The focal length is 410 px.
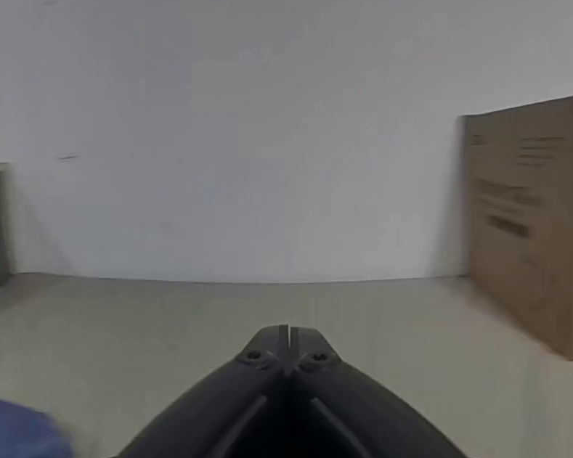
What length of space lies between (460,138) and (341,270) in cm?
54.9

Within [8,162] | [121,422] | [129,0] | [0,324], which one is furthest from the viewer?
[8,162]

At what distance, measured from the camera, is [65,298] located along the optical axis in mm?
1062

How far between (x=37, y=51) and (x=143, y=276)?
0.856 metres

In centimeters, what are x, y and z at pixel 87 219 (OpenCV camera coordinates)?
(-65.3, -1.4, 126.3)

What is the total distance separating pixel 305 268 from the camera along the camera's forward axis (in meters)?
1.269

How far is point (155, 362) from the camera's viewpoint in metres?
0.751

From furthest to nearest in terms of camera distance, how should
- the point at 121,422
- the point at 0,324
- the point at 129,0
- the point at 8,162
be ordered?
the point at 8,162 > the point at 129,0 > the point at 0,324 > the point at 121,422

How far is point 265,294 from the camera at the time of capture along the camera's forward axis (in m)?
1.150

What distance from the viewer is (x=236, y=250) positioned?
49.83 inches

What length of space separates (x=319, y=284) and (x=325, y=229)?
16.7cm

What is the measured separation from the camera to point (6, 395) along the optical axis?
22.21 inches

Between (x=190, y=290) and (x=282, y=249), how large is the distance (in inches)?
11.91

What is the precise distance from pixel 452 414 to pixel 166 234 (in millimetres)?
973

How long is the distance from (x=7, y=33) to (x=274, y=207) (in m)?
1.146

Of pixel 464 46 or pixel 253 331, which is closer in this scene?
pixel 253 331

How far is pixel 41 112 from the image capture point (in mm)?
1197

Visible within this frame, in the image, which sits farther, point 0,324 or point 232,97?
point 232,97

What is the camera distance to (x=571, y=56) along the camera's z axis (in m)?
1.104

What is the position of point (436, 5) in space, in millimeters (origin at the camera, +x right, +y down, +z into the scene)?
(477, -681, 1099)

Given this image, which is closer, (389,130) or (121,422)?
(121,422)

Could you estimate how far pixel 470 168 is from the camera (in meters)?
1.136

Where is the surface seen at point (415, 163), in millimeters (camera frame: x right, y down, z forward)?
(393, -190, 1201)
